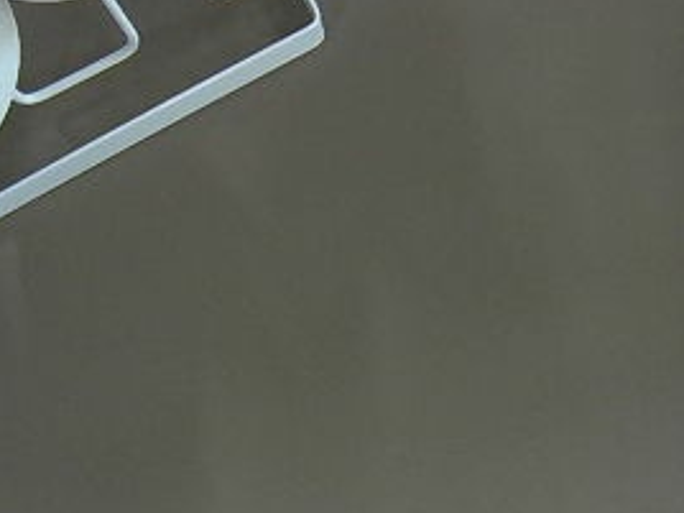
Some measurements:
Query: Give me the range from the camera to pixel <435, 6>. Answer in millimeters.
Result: roughly 424 millimeters
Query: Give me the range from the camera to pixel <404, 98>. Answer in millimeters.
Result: roughly 417 millimeters
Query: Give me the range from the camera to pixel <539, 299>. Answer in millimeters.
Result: roughly 395 millimeters
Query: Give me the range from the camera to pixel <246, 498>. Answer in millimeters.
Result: roughly 388 millimeters
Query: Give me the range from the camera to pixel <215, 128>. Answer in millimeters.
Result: roughly 420 millimeters
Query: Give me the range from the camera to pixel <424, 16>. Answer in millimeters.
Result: roughly 423 millimeters
